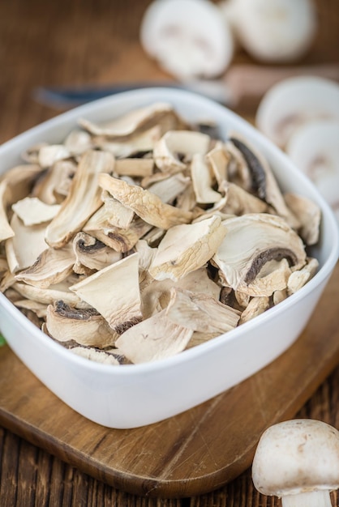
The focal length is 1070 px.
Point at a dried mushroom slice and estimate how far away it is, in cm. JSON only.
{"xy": [79, 198], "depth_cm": 38.0}
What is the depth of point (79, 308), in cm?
36.5
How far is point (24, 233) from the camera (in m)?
0.382
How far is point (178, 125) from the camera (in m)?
0.432
